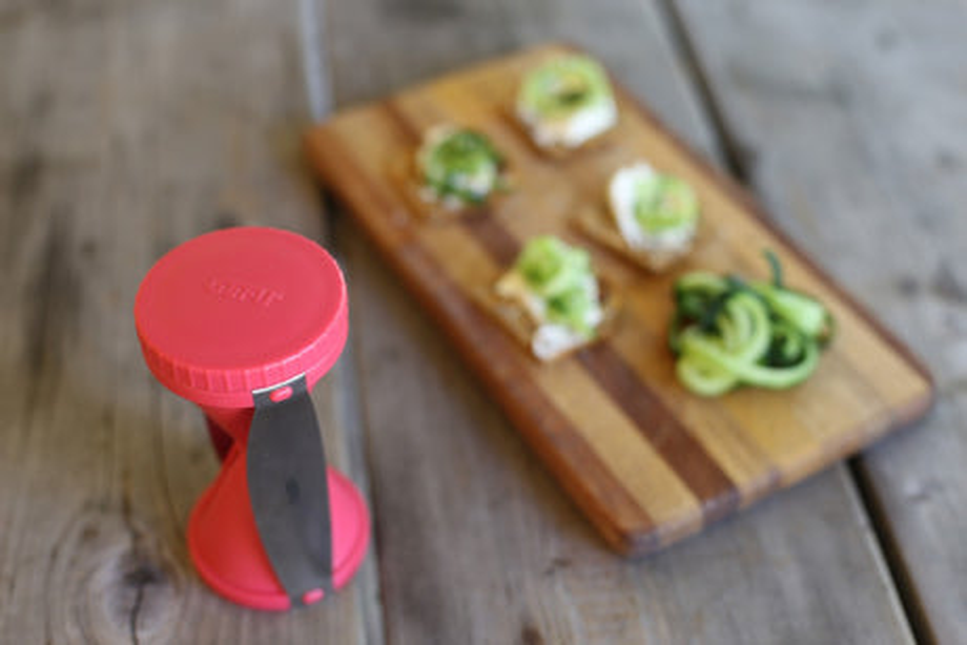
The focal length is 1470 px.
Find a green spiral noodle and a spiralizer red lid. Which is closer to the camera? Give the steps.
Green spiral noodle: at (745, 333), depth ≈ 60.8 cm
Spiralizer red lid: at (240, 314), depth ≈ 46.5 cm
Comparison: 46.5 < 60.8
Answer: spiralizer red lid
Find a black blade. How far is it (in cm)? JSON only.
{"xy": [291, 490], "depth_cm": 51.6}
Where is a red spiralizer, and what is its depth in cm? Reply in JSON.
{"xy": [257, 408], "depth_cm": 47.4}
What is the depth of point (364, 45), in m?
0.829
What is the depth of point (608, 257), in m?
0.677
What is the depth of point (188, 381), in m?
0.455
